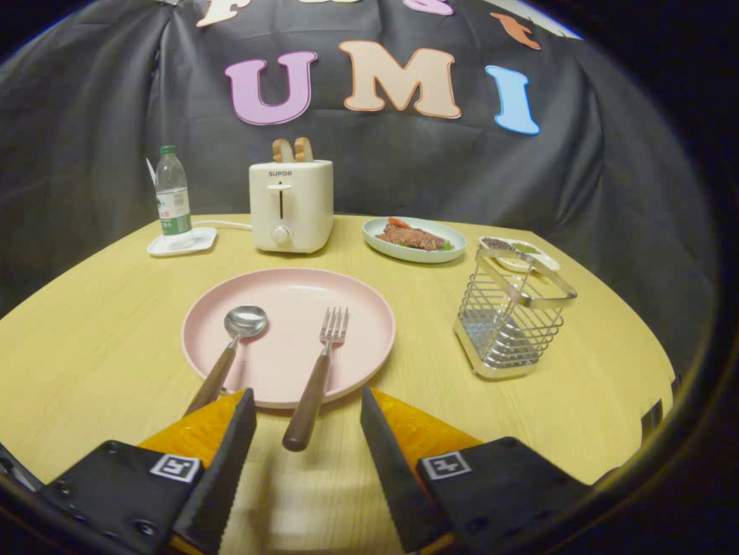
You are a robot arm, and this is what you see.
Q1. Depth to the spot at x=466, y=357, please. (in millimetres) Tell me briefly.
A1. I'd estimate 266 mm.

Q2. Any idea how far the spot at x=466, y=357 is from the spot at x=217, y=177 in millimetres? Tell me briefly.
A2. Somewhere around 901 mm.

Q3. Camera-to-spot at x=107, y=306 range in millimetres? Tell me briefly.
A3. The depth is 257 mm.

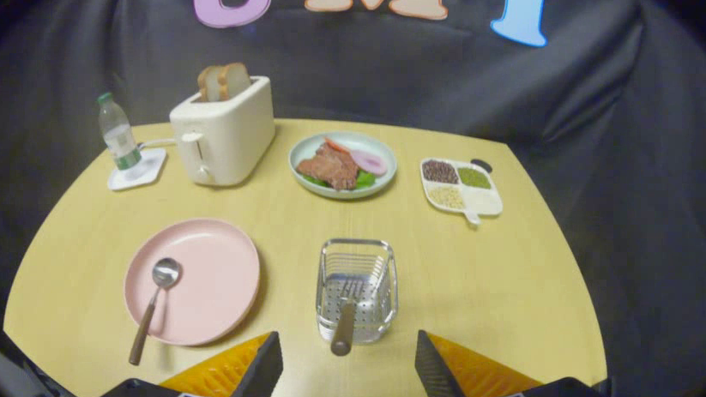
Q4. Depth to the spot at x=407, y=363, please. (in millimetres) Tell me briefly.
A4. I'd estimate 269 mm.

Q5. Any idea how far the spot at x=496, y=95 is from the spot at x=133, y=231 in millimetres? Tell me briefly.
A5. Somewhere around 913 mm.

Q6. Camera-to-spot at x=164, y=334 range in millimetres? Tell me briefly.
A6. The depth is 255 mm.

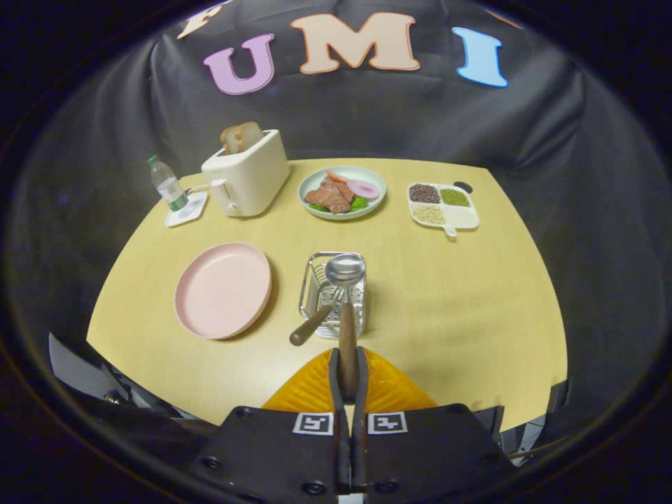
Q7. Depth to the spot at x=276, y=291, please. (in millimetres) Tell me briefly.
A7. I'd estimate 389 mm.

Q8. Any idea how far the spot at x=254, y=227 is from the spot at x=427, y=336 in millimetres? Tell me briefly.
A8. Somewhere around 441 mm.

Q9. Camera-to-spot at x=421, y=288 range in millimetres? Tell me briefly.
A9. The depth is 364 mm.

